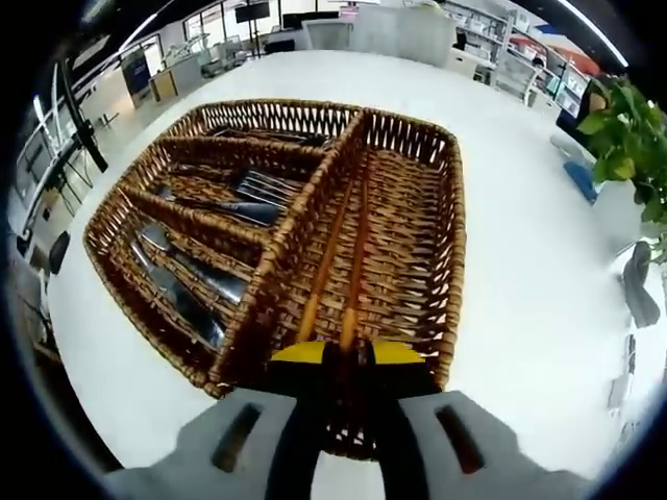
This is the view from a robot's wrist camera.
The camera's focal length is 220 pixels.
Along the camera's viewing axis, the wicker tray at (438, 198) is 7.4 inches out.
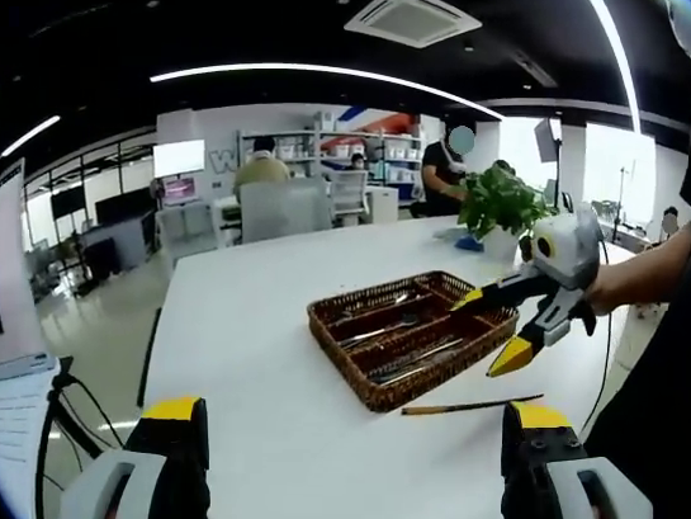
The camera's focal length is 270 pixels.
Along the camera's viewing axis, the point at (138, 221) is 120.5 inches out.
